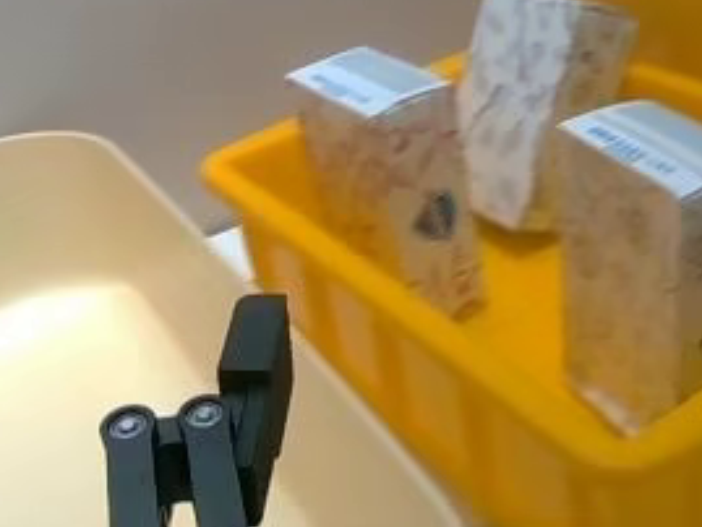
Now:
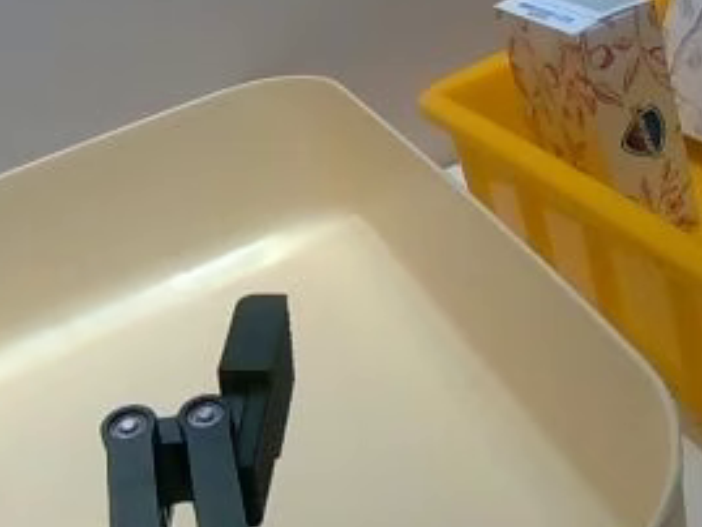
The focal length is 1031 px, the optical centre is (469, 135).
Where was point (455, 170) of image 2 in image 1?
[226, 243]
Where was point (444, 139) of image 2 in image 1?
[221, 210]
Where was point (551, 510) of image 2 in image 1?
out of view
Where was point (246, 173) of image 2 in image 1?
[1, 236]
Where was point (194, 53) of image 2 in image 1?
out of view
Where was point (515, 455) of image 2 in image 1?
out of view
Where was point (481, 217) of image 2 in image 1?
hidden
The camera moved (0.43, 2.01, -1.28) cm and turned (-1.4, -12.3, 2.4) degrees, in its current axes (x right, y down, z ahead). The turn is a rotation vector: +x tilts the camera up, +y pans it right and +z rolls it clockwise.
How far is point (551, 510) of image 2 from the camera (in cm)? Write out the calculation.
In image 1: out of view, so can't triangulate
Depth by eye: about 29.8 cm
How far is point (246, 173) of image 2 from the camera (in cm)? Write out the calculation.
In image 1: (1, 236)
Lens distortion: small
Corrected for the turn = (1, 236) rotated by (1.4, 12.3, -2.4) degrees = (252, 218)
Shift in y = 218 - 173 = 45 px
Pixels from centre = 218 - 135 = 83 px
Depth = (focal length * move down - pixels from centre * move ahead) / shift = (1031 * 2.01 - 83 * (-1.28)) / 45 = (2072.31 - (-106.24)) / 45 = 2178.55 / 45 = 48.4 cm
